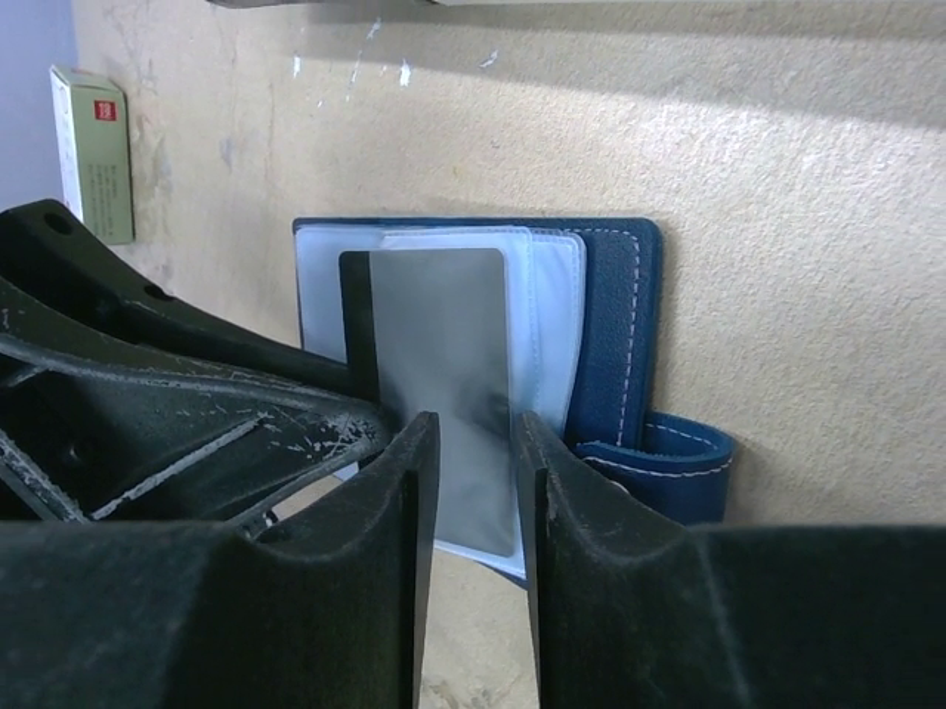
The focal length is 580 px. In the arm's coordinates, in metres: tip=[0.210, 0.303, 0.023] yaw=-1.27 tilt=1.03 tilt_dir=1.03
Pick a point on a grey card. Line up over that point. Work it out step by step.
Grey card: pixel (432, 336)
Going straight down, the gripper lands at: (501, 417)
Offset right in the picture ≈ -0.021 m
Offset up in the picture ≈ 0.020 m
Picture right, in the arm's axes = (cos(yaw), sin(yaw)) = (cos(-1.27), sin(-1.27)) = (0.296, -0.955)
Picture up, in the arm's axes = (-sin(yaw), cos(yaw)) = (0.955, 0.296)
Move = offset right · picture right + offset up · picture up = -0.021 · (0.296, -0.955) + 0.020 · (0.955, 0.296) = (0.013, 0.026) m
Target = tip + move = (0.210, 0.303) + (0.013, 0.026) = (0.223, 0.329) m
Length of the move = √(0.013² + 0.026²) = 0.029 m
Lined up before the move (within 0.02 m)? 0.029 ≥ 0.02, so no
